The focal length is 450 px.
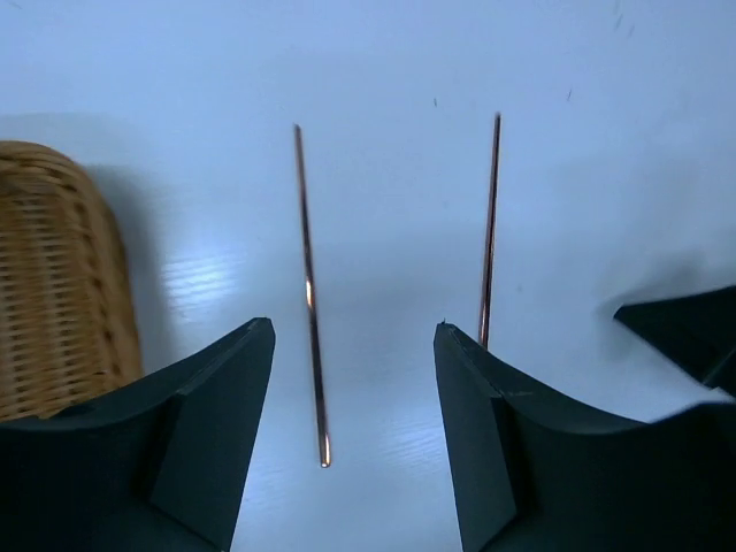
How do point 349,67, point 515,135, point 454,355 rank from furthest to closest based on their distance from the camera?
point 515,135, point 349,67, point 454,355

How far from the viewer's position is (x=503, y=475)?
0.073m

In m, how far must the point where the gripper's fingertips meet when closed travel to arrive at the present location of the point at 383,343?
0.167

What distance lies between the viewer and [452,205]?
32.7 cm

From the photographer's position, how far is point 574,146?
353 mm

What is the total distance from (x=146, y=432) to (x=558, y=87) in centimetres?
37.7

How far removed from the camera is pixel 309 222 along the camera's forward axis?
30.1 centimetres

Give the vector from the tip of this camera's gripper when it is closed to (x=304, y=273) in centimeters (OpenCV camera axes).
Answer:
(-3.6, -2.1, 15.0)

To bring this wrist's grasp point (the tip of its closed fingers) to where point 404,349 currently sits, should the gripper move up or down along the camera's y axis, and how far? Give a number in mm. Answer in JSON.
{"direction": "down", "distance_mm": 32}

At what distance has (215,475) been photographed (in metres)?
0.097

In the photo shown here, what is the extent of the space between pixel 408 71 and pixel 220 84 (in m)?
0.129

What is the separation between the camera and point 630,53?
36.6 centimetres

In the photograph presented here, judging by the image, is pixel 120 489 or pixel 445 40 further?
pixel 445 40

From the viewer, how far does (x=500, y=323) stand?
1.104 ft

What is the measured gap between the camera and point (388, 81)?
12.38 inches

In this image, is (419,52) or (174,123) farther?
(419,52)

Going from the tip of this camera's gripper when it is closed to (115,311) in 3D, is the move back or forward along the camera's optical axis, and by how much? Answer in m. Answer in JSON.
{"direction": "forward", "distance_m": 0.069}

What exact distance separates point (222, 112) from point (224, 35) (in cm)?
5.0

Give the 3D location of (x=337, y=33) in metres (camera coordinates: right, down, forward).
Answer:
(-0.021, -0.168, 0.305)

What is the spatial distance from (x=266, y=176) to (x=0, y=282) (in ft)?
0.532

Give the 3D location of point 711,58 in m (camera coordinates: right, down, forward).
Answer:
(0.297, -0.192, 0.387)

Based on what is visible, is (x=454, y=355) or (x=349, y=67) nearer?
(x=454, y=355)

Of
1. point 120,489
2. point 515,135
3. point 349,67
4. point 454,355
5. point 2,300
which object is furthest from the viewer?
point 515,135

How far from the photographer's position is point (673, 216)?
377 mm

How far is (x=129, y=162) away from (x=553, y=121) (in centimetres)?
30.3

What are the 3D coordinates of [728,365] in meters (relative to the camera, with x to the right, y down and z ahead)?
(0.208, 0.049, 0.258)

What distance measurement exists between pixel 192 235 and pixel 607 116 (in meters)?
0.330
